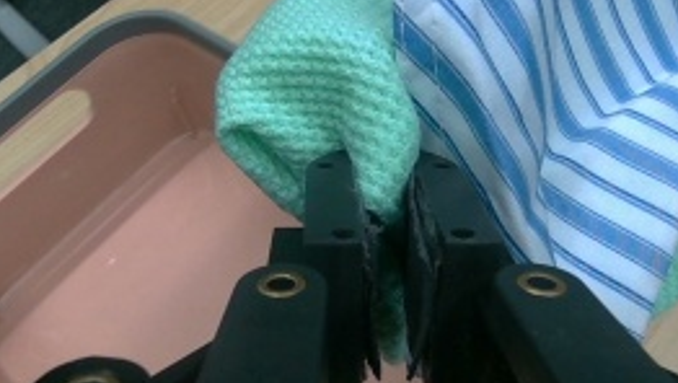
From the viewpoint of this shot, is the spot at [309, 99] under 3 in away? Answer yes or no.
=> No.
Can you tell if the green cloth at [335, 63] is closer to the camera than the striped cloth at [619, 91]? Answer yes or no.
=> Yes.
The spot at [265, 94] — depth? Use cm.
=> 10.3 cm.
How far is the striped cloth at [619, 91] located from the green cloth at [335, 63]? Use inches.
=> 2.8 in.
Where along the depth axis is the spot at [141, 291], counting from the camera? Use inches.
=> 11.7 in.
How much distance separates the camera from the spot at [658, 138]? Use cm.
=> 11.3 cm.
